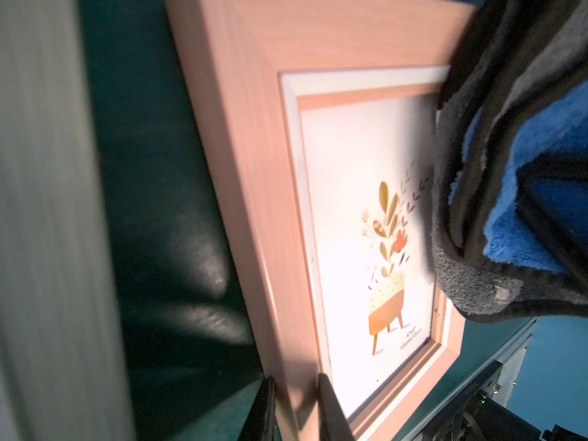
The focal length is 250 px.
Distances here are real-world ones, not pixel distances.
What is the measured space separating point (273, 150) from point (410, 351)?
15.5cm

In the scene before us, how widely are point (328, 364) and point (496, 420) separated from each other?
31.4 cm

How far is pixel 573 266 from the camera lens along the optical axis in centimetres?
10.1

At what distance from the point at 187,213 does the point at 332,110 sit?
0.174 ft

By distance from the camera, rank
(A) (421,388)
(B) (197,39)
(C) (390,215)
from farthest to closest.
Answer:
(A) (421,388) > (C) (390,215) > (B) (197,39)

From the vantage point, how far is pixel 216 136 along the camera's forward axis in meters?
0.061

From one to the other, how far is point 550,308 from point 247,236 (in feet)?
0.459

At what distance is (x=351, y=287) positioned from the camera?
10.5cm

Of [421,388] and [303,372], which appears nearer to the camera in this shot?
[303,372]

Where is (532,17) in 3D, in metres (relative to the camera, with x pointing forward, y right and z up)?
(0.077, 0.073, 0.059)

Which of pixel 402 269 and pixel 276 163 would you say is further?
pixel 402 269

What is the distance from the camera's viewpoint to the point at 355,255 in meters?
0.102

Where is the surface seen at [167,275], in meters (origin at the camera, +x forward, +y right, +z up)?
(0.071, -0.037, -0.015)

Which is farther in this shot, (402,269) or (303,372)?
(402,269)

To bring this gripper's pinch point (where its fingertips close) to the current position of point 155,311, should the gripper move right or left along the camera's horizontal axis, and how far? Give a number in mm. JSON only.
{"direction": "left", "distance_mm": 41}

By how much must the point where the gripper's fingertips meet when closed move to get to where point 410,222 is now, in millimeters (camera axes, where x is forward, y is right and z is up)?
(26, 56, 52)

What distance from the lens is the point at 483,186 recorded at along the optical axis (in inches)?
3.84

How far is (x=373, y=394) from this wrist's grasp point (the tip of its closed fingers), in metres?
0.080

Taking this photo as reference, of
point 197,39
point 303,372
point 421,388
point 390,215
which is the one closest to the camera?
point 197,39

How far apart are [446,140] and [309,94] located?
6.6cm

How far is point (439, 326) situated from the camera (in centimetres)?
16.5

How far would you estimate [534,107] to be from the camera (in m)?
0.086

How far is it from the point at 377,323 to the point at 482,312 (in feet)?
0.180

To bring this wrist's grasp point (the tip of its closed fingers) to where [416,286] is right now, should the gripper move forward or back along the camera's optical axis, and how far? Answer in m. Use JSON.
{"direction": "forward", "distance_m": 0.046}

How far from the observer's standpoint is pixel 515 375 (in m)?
0.439

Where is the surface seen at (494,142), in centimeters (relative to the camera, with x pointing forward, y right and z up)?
(9.3, 7.6, 2.8)

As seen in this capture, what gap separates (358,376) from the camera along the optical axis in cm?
12.8
